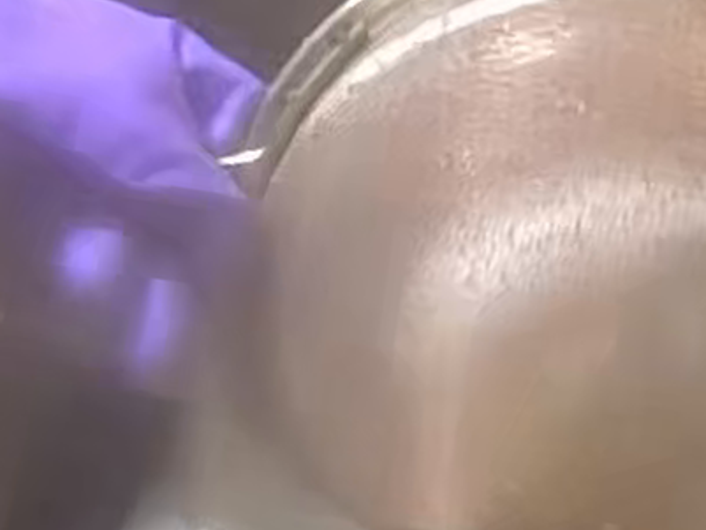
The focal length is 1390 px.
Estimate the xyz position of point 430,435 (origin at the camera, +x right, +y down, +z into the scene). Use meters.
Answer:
(0.032, 0.068, 0.558)

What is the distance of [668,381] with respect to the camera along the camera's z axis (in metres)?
0.55

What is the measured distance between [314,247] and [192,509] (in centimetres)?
11.0

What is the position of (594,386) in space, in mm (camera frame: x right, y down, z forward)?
(97, 49, 551)

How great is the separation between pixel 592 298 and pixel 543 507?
85 millimetres

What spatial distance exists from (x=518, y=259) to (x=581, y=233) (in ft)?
0.09

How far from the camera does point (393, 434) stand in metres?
0.56

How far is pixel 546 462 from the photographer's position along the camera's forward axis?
55.3 cm

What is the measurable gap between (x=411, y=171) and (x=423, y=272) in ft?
0.13

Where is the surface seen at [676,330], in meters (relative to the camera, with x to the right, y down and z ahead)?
(0.129, 0.026, 0.544)

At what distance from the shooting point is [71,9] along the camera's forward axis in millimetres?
423

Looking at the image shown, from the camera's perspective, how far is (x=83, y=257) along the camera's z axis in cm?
44.7

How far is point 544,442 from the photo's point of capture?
55.4 centimetres

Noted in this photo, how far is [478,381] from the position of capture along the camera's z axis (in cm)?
55.8

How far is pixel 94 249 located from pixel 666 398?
0.763ft

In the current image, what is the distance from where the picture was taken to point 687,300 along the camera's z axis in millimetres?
542

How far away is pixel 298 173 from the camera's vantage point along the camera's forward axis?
55.1cm
